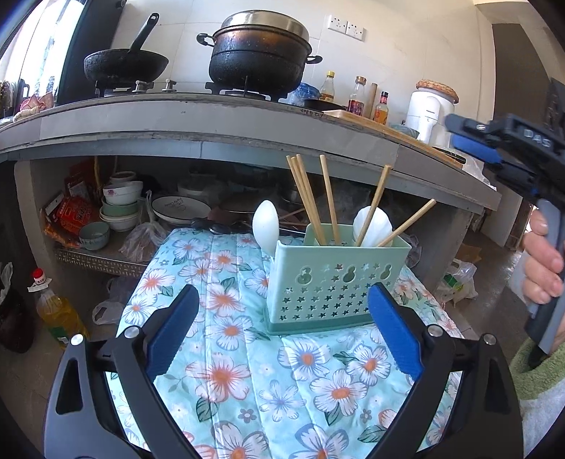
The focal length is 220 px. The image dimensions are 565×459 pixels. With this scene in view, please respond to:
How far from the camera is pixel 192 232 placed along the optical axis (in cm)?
45.9

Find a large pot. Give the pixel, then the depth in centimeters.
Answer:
(261, 55), 40.3 centimeters

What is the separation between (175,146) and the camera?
0.361 metres

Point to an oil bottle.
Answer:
(55, 310)

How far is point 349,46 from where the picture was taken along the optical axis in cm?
70.8

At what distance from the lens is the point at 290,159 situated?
0.260 m

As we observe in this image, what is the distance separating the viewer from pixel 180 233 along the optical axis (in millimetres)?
447

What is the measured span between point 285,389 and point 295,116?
1.281 ft

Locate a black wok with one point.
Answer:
(124, 65)

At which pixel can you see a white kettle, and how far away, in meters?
(427, 109), 0.650 meters

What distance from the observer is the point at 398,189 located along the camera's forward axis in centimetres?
48.2

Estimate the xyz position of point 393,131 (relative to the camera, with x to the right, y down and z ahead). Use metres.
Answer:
(0.239, -0.210, 0.399)

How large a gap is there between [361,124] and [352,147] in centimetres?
4.8

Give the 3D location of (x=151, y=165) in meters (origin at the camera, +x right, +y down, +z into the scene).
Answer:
(-0.592, -0.287, 0.842)

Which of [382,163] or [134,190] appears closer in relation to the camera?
[382,163]

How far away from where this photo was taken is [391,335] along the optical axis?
0.276 ft

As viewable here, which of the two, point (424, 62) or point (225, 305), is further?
point (424, 62)

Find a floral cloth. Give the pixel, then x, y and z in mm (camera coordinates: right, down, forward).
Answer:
(246, 375), at (-41, 166, 210)

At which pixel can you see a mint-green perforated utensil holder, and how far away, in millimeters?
(329, 285), 261 millimeters

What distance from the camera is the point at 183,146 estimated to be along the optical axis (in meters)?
0.365

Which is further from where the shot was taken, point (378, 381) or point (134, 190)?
point (134, 190)

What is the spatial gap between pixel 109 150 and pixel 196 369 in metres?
0.430

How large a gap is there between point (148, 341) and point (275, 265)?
7.54 inches
